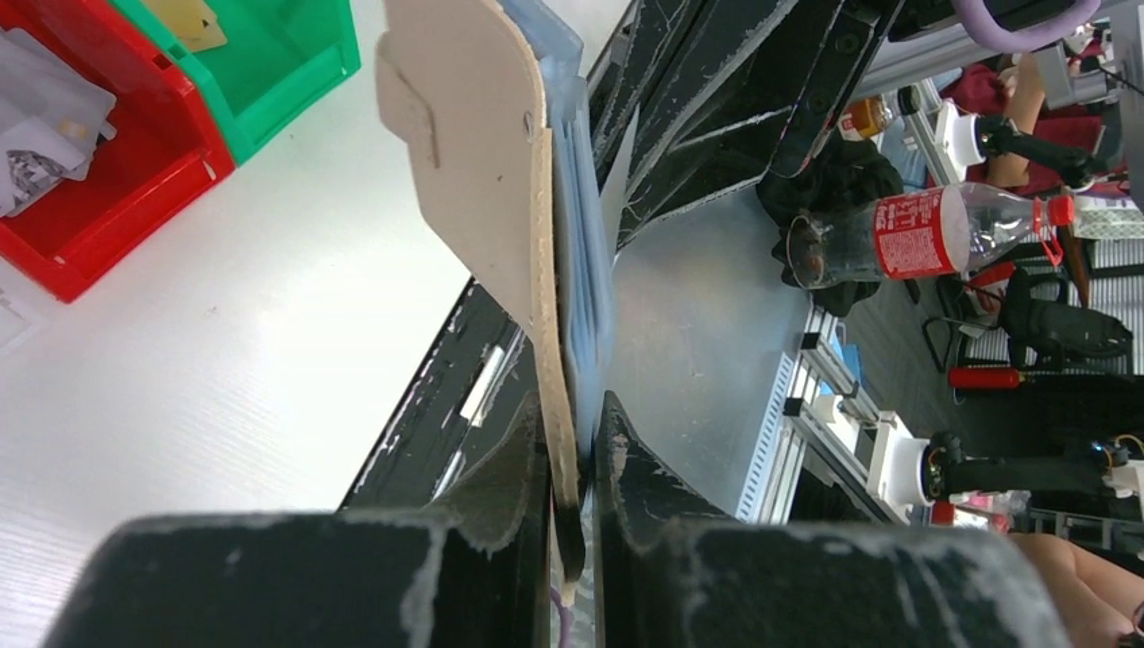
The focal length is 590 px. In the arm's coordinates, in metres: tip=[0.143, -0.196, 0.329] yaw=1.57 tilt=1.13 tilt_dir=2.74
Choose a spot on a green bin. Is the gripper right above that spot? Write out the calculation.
Green bin: at (288, 57)
Spot straight below the gripper: (272, 393)
Error right in the picture: about -0.004 m
Error up in the picture: about 0.236 m
Picture right, in the arm's axes = (cos(yaw), sin(yaw)) = (cos(1.57), sin(1.57)) = (0.001, 1.000)
Picture up, in the arm's axes = (-sin(yaw), cos(yaw)) = (-1.000, 0.001)
Move = error right * picture right + error up * picture up = -0.004 * (0.001, 1.000) + 0.236 * (-1.000, 0.001) = (-0.236, -0.004) m
Target = tip + move = (0.143, -0.196) + (-0.236, -0.004) = (-0.093, -0.200) m
Length of the move = sqrt((-0.236)^2 + (-0.004)^2) = 0.236 m
Lined up (within 0.02 m)? 0.236 >= 0.02, so no
